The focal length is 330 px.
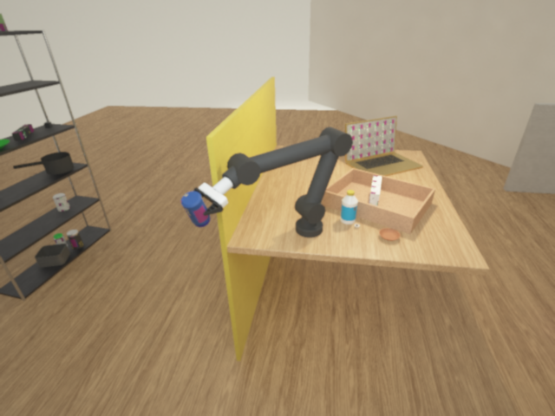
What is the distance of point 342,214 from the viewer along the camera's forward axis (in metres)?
1.360

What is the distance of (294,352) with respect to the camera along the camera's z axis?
5.331ft

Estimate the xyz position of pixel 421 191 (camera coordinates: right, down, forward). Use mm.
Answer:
(657, -77, 1491)

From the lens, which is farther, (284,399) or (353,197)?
(284,399)

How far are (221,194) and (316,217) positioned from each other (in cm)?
39.8

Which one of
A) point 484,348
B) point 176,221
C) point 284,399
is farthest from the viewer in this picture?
point 176,221

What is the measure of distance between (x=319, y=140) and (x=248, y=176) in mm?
284

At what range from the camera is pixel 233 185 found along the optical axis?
108.3 centimetres

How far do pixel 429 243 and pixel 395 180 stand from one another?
406 mm

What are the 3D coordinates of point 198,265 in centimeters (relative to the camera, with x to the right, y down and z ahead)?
(-53.4, 38.8, 220.5)

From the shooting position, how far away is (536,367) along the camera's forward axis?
1.532m

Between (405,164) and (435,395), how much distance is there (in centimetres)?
114.8

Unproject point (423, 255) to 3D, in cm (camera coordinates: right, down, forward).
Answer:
(52.6, 17.0, 117.9)

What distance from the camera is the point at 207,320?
180.7 cm

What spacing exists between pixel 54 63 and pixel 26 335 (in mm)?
1562

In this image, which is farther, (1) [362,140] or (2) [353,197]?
(1) [362,140]

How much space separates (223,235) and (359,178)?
31.60 inches

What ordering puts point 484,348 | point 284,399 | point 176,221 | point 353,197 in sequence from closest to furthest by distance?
point 353,197, point 284,399, point 484,348, point 176,221

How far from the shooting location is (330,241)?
1.262 meters

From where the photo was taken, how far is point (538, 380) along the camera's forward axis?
4.849 feet

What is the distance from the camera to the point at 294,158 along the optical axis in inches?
44.31

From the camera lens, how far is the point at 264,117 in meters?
1.778

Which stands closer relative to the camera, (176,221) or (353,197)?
(353,197)
